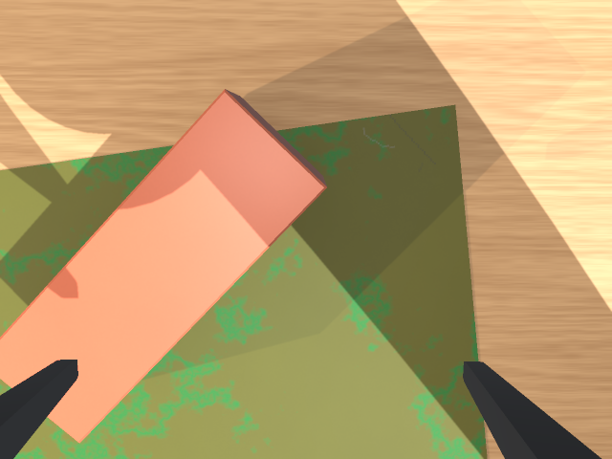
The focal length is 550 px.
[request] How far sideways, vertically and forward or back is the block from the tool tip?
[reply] left: 0.034 metres, then up: 0.022 metres, then forward: 0.027 metres
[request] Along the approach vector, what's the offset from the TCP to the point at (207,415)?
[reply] 0.067 metres
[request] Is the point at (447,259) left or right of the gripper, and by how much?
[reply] right: 0.062 metres
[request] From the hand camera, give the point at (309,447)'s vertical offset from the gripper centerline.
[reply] down: 0.066 metres
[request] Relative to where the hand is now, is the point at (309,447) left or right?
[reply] right
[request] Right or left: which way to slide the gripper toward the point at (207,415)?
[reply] left
